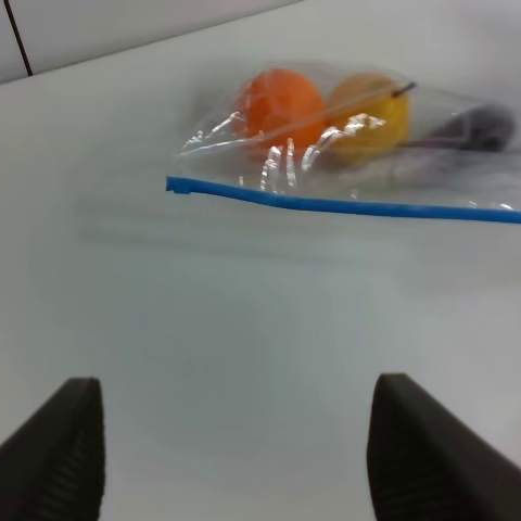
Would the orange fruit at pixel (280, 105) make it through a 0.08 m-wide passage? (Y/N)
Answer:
Y
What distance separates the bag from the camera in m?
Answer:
0.530
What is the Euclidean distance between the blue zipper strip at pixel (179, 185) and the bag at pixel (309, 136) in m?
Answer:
0.146
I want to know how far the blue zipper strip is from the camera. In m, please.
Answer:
0.435
